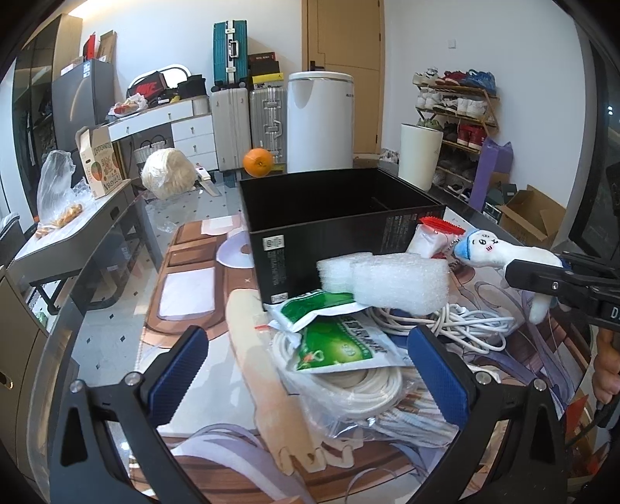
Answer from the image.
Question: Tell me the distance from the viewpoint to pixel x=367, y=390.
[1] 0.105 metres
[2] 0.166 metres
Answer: 1

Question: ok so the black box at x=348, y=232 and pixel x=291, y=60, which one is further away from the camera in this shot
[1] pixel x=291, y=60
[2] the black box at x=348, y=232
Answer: 1

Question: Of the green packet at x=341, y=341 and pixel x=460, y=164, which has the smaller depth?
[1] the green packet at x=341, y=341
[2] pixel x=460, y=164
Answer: 1

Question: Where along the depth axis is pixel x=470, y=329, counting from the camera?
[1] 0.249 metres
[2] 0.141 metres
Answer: 2

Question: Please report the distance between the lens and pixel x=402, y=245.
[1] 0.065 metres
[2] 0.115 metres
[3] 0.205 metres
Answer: 3

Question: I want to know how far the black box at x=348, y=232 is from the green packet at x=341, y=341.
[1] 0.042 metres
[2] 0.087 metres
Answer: 2

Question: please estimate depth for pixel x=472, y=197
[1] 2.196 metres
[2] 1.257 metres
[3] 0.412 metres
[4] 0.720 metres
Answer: 2

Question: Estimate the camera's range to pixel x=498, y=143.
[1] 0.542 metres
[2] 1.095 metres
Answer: 2

